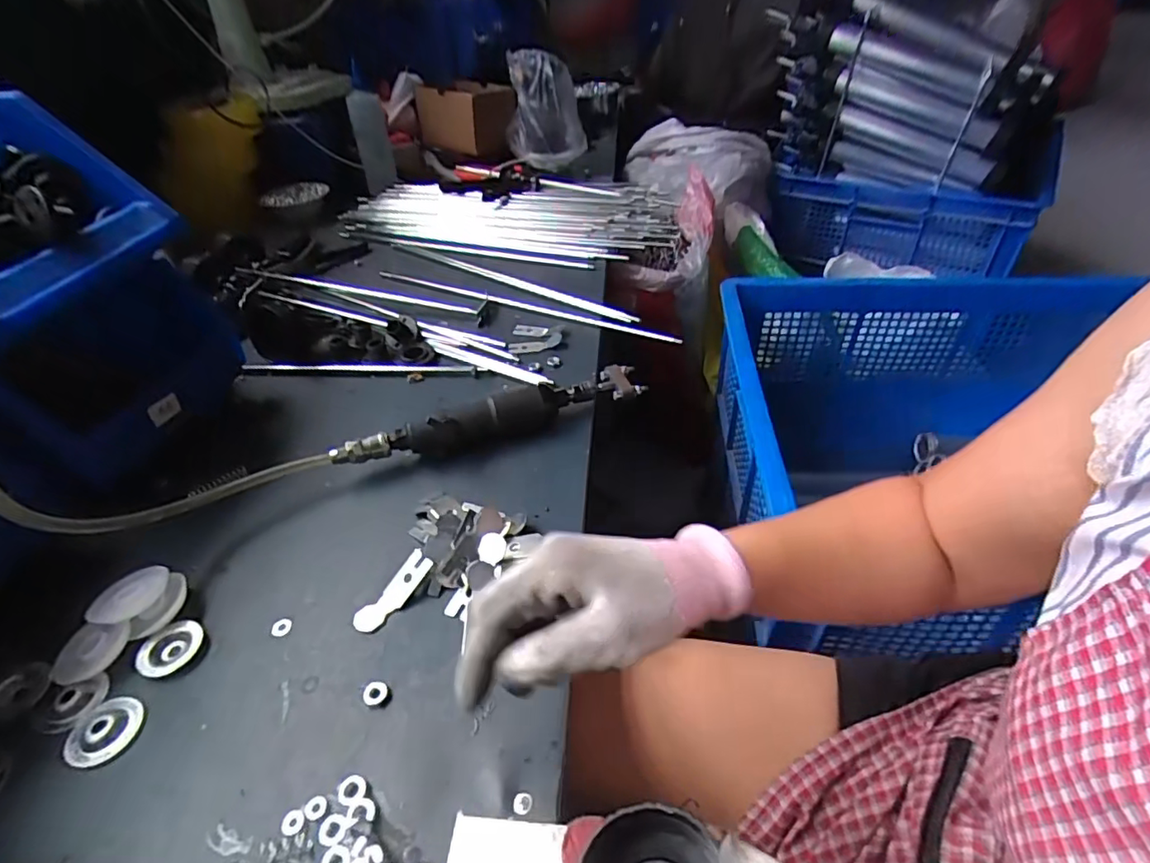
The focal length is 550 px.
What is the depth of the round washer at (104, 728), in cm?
33.5
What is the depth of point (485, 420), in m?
0.50
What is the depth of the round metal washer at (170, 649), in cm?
37.6
